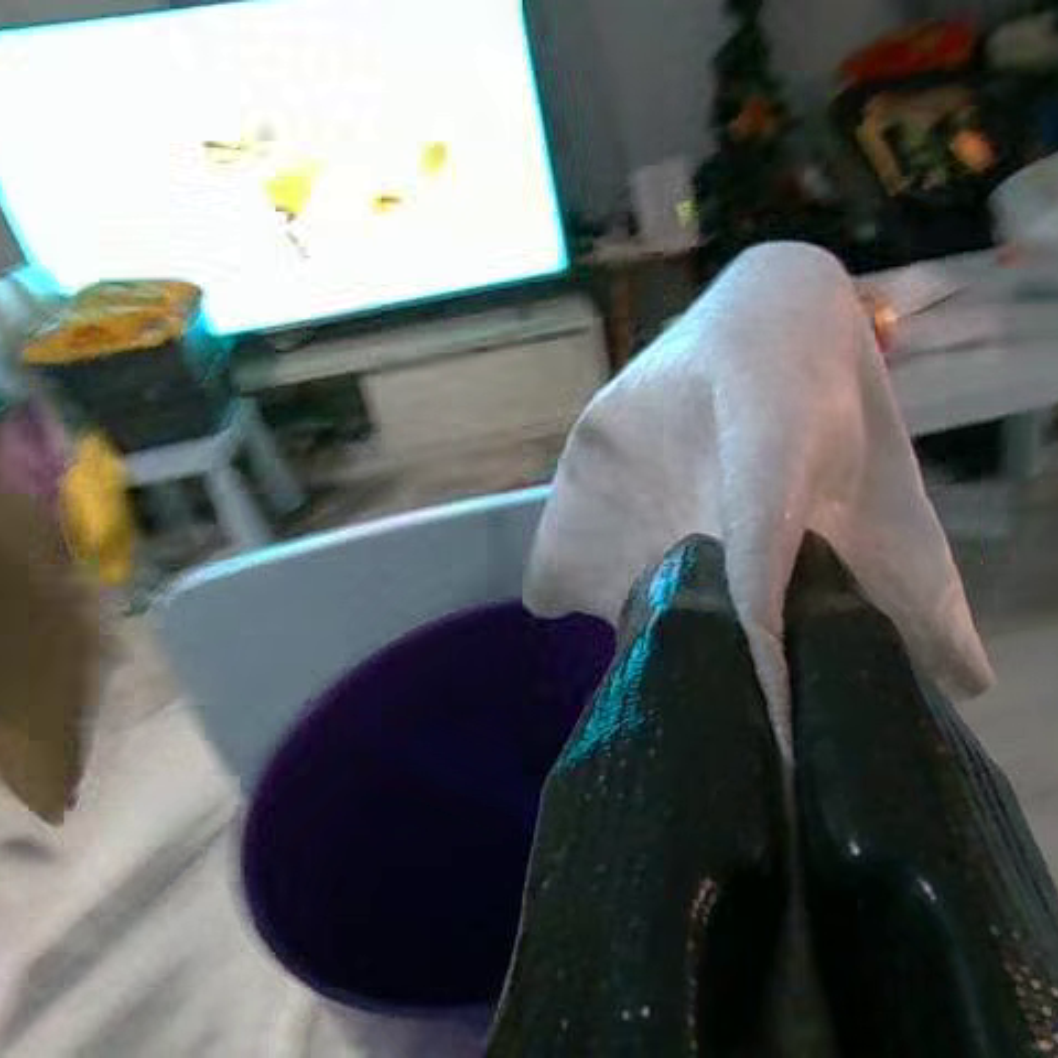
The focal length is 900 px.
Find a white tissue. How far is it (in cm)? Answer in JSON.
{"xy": [748, 430], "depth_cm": 8.7}
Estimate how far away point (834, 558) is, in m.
0.079
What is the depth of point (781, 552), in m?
0.076
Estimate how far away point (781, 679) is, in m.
0.067
